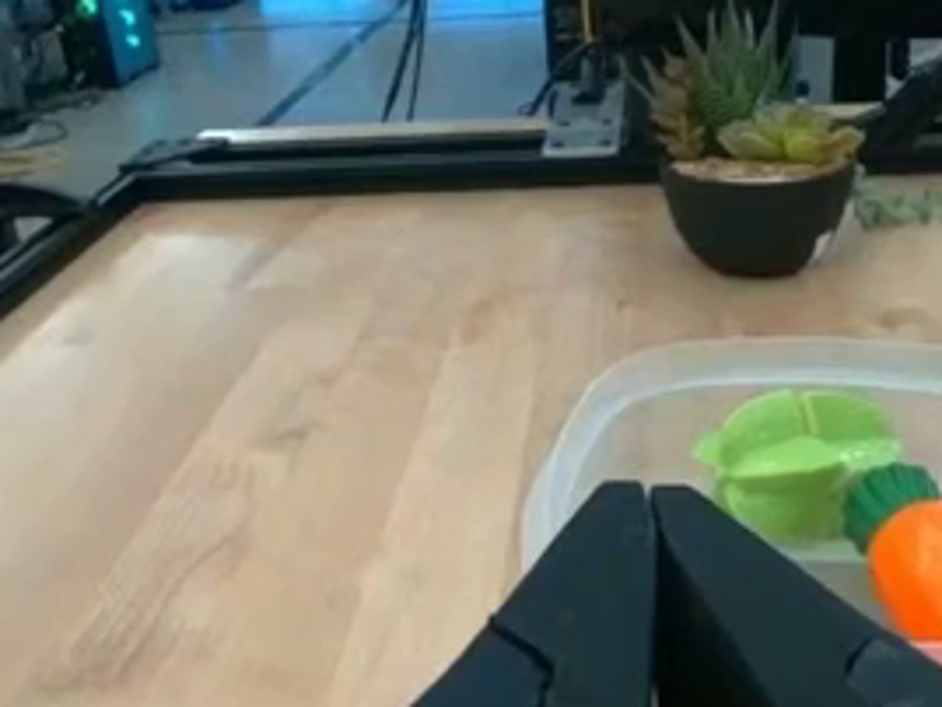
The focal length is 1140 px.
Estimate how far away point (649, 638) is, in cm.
7.6
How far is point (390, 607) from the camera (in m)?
0.373
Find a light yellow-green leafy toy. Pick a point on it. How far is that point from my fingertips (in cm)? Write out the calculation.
Where the fingertips would meet: pixel (660, 545), depth ≈ 11.0 cm
Light yellow-green leafy toy: pixel (800, 442), depth ≈ 36.2 cm
Ahead = object depth - fingertip depth = 36.2 - 11.0 = 25.2 cm
Right of the fingertips ≈ 6.8 cm
Down from the fingertips ≈ 1.1 cm
Distance = √(ahead² + right² + down²) = √(25.2² + 6.8² + 1.1²) = 26.1 cm
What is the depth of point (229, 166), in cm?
79.1
